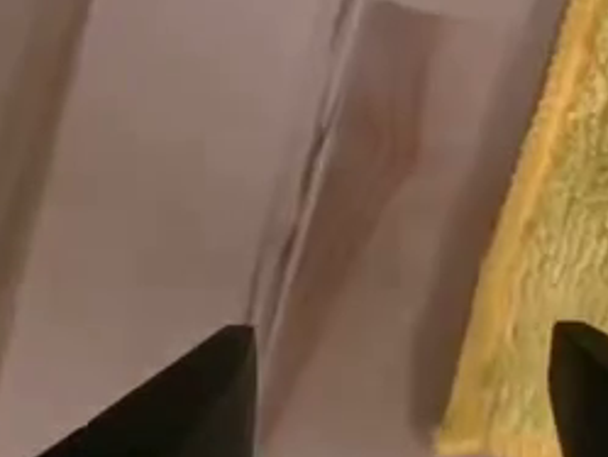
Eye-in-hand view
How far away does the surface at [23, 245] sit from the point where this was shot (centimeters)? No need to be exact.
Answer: I'd estimate 13 centimeters.
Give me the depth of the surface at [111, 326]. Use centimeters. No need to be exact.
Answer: 13 centimeters or so.
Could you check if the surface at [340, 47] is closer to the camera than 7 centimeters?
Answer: Nope.
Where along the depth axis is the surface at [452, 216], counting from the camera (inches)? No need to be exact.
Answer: Looks like 5 inches.
